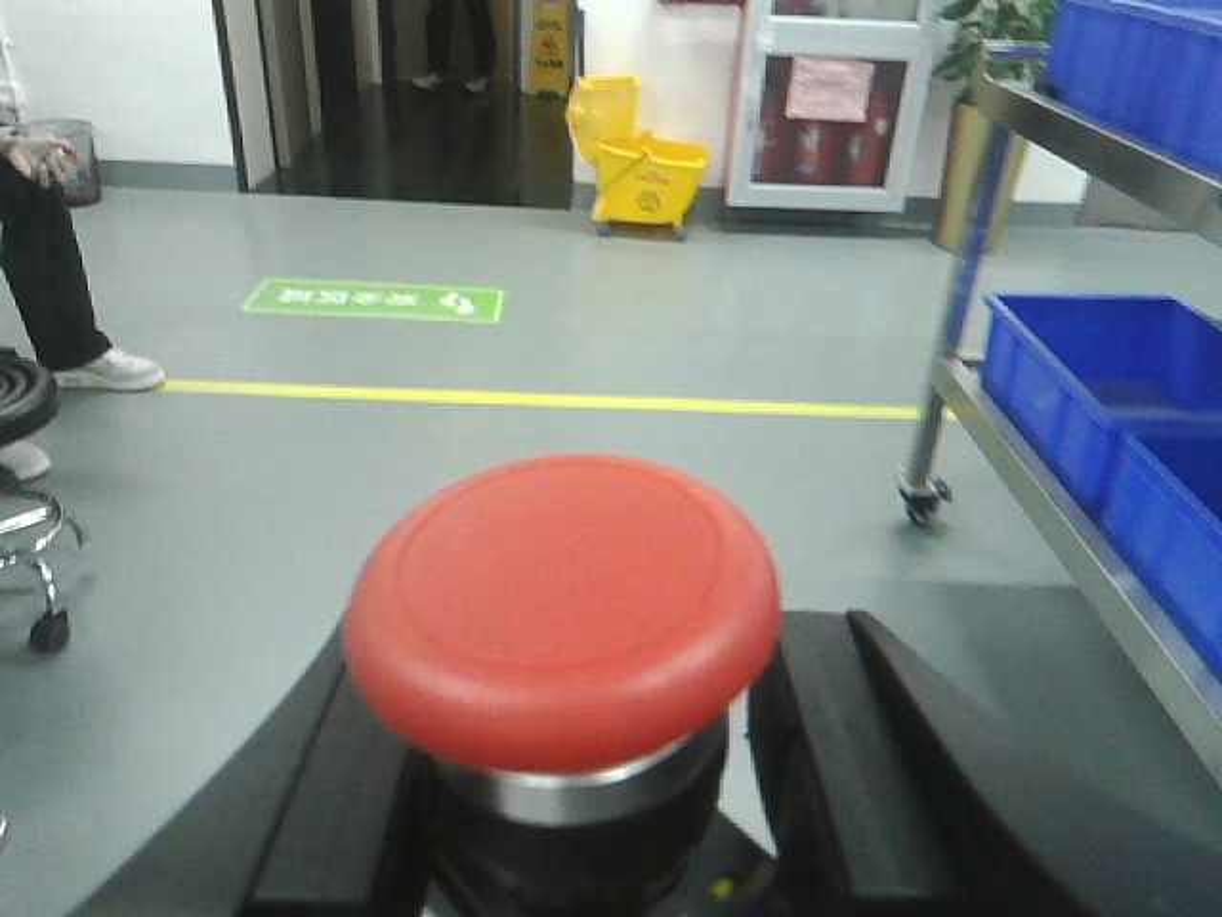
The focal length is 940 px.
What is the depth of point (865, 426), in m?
2.411
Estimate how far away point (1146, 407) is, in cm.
168.1
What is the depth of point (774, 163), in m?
3.660
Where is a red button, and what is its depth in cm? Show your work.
Pixel: (566, 610)
Edge pixels: (348, 613), (778, 613)
Span in the image = 778 − 348 = 430 px
Physical span ≈ 3.8 cm
Distance = focal length × physical span ÷ span in the image = 940 × 3.8 ÷ 430 = 8.3 cm
